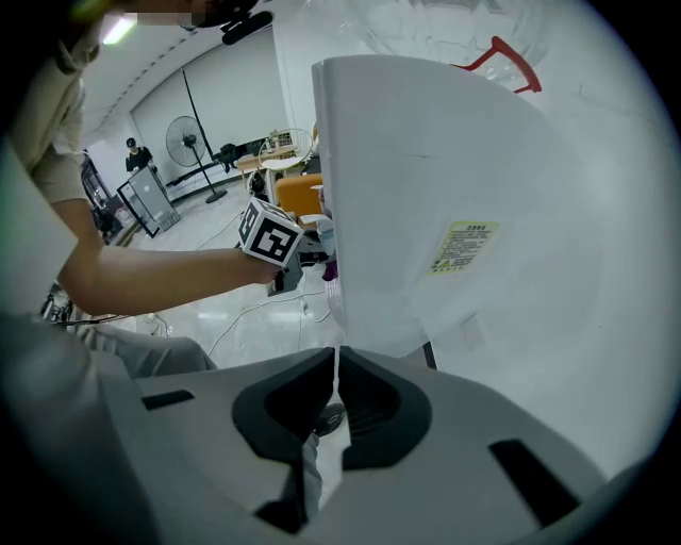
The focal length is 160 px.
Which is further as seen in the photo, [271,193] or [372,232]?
[271,193]

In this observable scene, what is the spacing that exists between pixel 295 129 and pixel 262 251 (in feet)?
9.211

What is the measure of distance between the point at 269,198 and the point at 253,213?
1.589 metres

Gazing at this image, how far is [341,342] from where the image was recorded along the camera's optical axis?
2.442ft

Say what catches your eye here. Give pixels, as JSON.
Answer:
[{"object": "pedestal fan", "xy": [183, 135]}, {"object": "ceiling light", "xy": [115, 29]}]

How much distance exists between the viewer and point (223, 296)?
989 mm

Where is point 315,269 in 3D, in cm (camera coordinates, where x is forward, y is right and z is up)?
(105.3, -16.7, 1.2)

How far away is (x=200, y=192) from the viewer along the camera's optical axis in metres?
2.593

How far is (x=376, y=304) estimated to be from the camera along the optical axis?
204 mm

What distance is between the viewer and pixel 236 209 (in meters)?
1.788

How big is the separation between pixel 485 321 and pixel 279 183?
998 mm

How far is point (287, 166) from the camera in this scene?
118.3cm

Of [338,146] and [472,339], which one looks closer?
[338,146]

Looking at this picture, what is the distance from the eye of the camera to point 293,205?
82.7 centimetres

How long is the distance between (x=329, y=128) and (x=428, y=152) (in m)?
0.055

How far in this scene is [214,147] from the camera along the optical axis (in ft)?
6.859

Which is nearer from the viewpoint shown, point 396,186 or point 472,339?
point 396,186

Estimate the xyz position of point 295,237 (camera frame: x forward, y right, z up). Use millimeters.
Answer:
(217, -63, 47)
